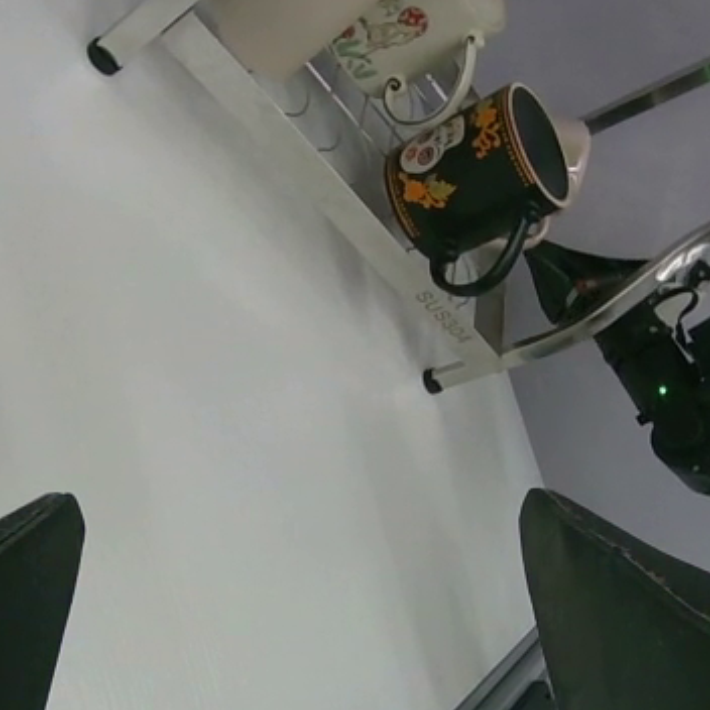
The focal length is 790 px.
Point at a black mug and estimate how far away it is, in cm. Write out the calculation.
Location: (472, 182)
Endpoints: (446, 123), (521, 247)
Apparent size = sqrt((521 - 446)^2 + (247 - 123)^2) = 145 px
Actual size ≈ 11.2 cm
Distance from the camera = focal length * actual size / apparent size = 790 * 11.2 / 145 = 61.0 cm
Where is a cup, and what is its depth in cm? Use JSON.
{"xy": [446, 7], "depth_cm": 57.1}
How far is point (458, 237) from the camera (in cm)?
62.2
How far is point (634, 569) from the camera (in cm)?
10.1
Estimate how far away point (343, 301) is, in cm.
63.7
